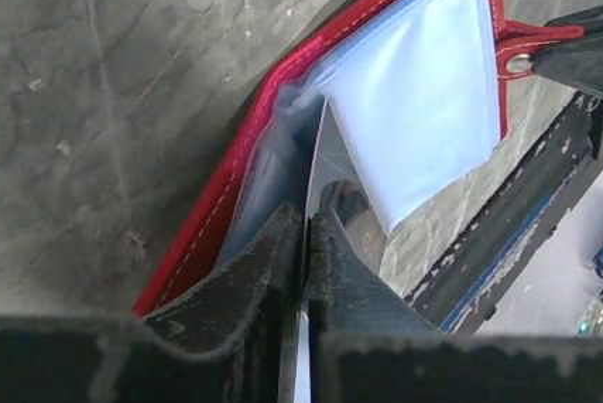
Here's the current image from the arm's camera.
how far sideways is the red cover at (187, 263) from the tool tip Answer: Something like 0.029 m left.
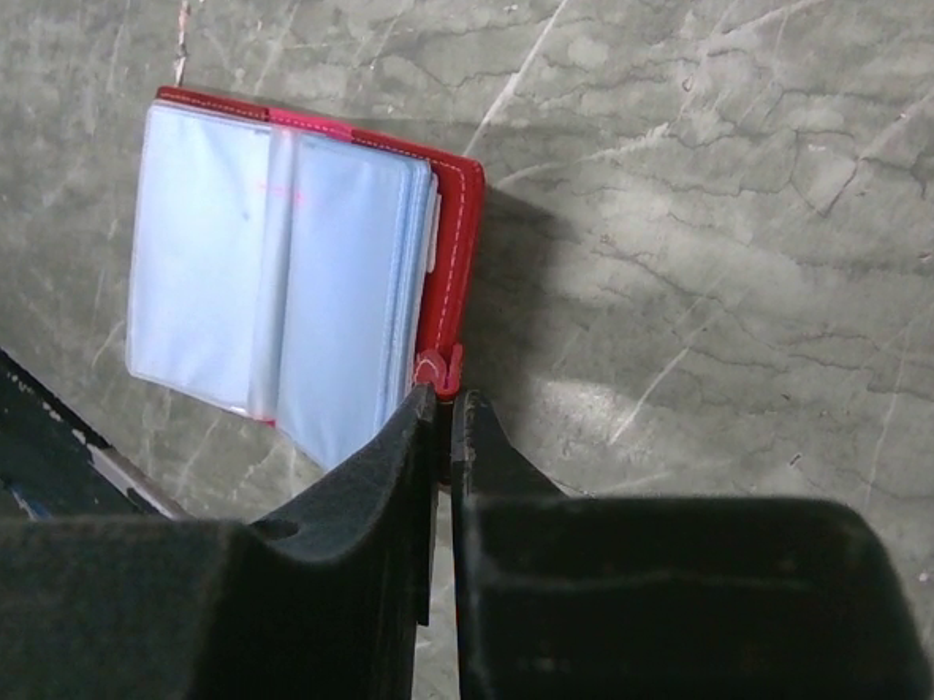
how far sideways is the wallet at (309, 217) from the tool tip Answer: Something like 0.041 m left.
